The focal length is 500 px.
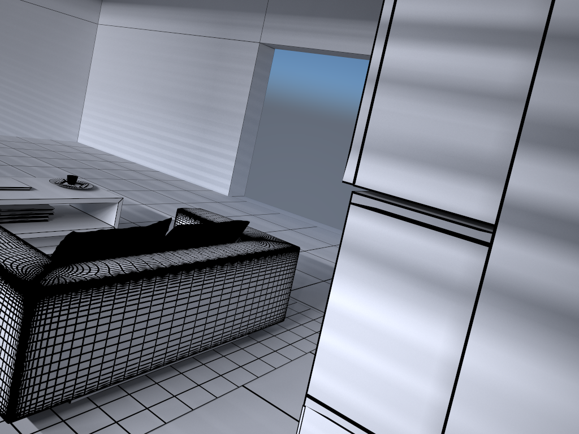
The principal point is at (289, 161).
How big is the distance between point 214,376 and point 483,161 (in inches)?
80.6

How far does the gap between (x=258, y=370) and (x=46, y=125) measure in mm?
7714

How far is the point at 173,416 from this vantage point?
2036mm

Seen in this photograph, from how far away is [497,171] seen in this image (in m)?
0.75

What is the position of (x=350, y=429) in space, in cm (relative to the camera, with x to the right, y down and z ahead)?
(11, 47, 87)

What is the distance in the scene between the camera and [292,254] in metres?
2.94

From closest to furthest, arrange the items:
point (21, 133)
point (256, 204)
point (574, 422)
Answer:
point (574, 422), point (256, 204), point (21, 133)

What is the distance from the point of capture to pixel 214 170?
289 inches

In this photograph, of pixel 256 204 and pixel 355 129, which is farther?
pixel 256 204

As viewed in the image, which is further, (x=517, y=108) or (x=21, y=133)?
(x=21, y=133)

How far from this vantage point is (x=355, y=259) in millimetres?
880

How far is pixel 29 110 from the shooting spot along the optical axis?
8.52 meters

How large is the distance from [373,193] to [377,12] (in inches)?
215

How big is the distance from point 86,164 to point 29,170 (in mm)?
1247

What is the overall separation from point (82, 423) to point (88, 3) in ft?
27.9

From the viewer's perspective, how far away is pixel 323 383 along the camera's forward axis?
0.91m

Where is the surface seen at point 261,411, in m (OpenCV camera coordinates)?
(-0.12, 1.11, 2.20)

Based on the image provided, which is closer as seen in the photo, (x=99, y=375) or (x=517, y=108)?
(x=517, y=108)

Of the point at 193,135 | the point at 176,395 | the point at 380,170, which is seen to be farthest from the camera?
the point at 193,135

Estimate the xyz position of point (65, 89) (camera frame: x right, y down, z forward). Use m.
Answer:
(-4.03, -1.29, 8.95)

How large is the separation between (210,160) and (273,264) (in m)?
4.77

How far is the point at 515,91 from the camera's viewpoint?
29.3 inches

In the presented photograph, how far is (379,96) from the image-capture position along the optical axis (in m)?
0.87
